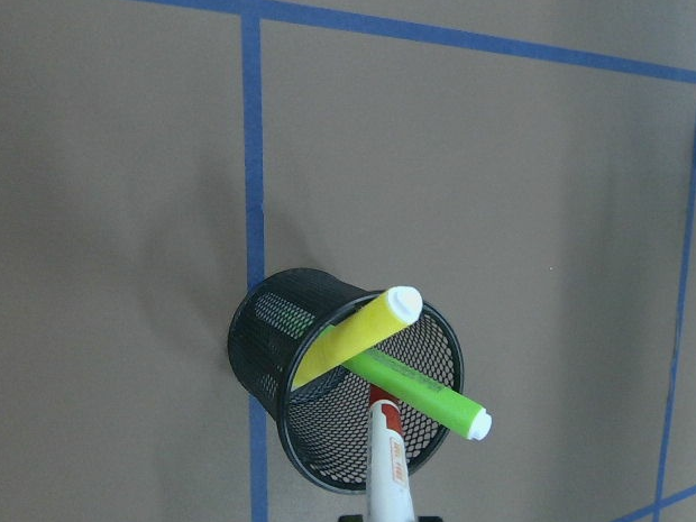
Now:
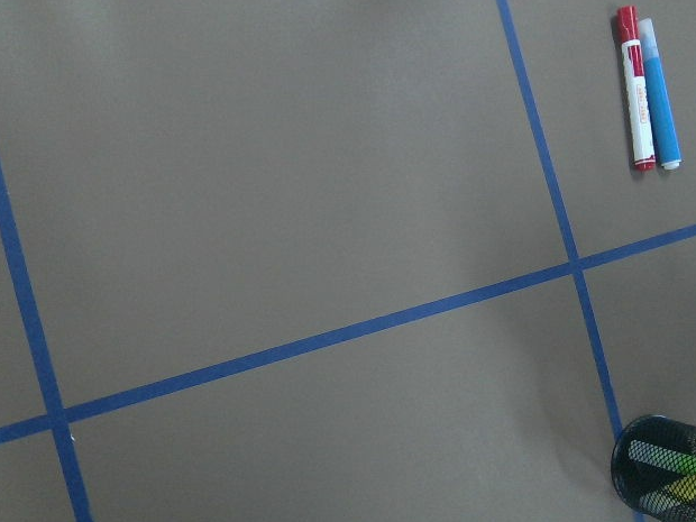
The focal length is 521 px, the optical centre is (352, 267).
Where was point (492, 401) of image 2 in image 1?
[26, 166]
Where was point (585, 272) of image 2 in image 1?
[264, 22]
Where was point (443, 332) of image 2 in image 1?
out of view
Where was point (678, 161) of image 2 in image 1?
out of view
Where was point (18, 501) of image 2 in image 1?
out of view
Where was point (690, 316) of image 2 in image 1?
[413, 154]
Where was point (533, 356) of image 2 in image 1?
[131, 119]
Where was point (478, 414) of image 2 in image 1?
out of view
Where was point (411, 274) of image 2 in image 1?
out of view
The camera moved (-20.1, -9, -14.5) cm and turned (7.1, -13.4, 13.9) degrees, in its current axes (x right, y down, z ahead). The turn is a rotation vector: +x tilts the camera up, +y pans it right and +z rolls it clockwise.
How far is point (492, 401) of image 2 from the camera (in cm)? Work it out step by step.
Same point in image 1: (26, 166)
Lens distortion: small
With the camera's turn undone = (26, 166) rotated by (-7.1, 13.4, -13.9) degrees = (172, 297)
Parallax in x = 172 - 492 = -320 px
Pixels from centre = 172 - 352 = -180 px
Depth = (focal length · move right - pixels from centre · move ahead) / parallax = (521 · (-20.1) - (-180) · (-14.5)) / (-320) = (-10472.1 - 2610) / (-320) = -13082.1 / (-320) = 40.9 cm
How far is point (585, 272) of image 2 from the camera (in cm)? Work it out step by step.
Same point in image 1: (264, 22)
Lens distortion: small
With the camera's turn undone = (264, 22) rotated by (-7.1, 13.4, -13.9) degrees = (342, 113)
Parallax in x = 342 - 585 = -243 px
Pixels from centre = 342 - 352 = -10 px
Depth = (focal length · move right - pixels from centre · move ahead) / parallax = (521 · (-20.1) - (-10) · (-14.5)) / (-243) = (-10472.1 - 145) / (-243) = -10617.1 / (-243) = 43.7 cm
